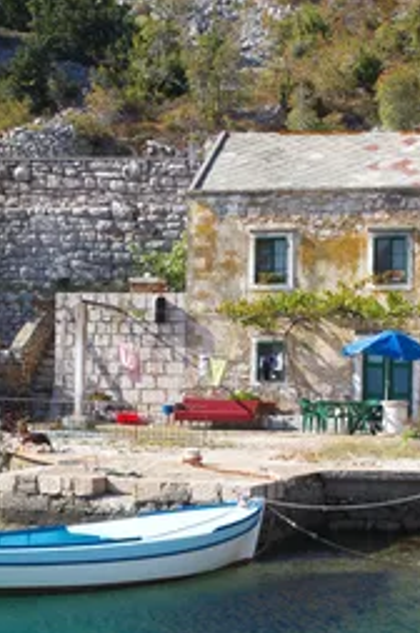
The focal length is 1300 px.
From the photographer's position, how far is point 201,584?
1719 centimetres

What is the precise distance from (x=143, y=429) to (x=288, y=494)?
552 centimetres

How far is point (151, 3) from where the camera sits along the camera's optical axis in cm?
5410

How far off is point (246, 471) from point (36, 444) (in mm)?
4412

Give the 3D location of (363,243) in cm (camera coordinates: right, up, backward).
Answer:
(305, 142, -2613)

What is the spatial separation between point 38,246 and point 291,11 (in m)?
23.2

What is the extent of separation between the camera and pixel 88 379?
1078 inches

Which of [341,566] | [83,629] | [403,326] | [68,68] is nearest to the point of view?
[83,629]

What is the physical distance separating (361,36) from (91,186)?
1849cm

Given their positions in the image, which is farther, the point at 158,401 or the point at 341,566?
the point at 158,401

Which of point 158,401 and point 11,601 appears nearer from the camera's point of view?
point 11,601

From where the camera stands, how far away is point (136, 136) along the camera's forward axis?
3931cm

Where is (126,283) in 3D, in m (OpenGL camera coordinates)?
(-1.98, 0.75, -31.16)

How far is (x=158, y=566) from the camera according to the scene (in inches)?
672

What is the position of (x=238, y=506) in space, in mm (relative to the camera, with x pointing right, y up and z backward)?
(396, -2624, -17878)

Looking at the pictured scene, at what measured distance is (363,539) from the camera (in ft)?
65.2

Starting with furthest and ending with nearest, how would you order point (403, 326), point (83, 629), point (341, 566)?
point (403, 326) → point (341, 566) → point (83, 629)

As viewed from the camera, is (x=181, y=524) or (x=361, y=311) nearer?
(x=181, y=524)

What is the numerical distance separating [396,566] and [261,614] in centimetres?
308

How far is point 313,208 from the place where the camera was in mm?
26514

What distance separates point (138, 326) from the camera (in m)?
27.1

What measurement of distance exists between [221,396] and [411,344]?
447 centimetres

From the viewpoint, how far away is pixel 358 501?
65.4ft
